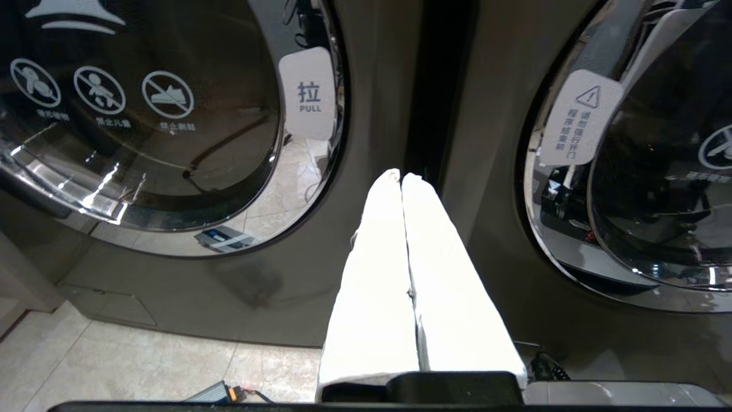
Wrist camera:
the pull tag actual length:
9.4 centimeters
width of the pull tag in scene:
5.3 centimeters
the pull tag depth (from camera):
38.3 centimeters
